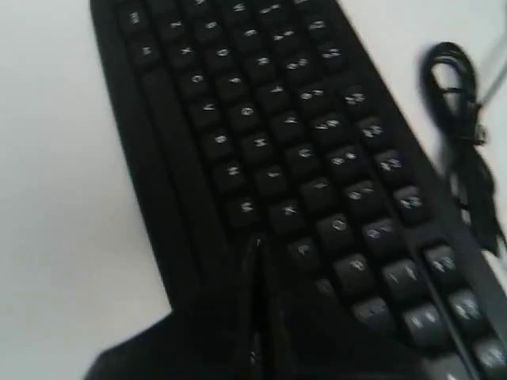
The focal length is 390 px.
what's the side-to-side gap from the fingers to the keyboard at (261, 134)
right by 0.4 cm

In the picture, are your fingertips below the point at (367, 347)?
no

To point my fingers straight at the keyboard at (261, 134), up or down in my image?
up

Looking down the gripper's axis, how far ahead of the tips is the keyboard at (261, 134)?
9.5 cm

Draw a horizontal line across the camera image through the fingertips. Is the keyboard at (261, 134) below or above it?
above

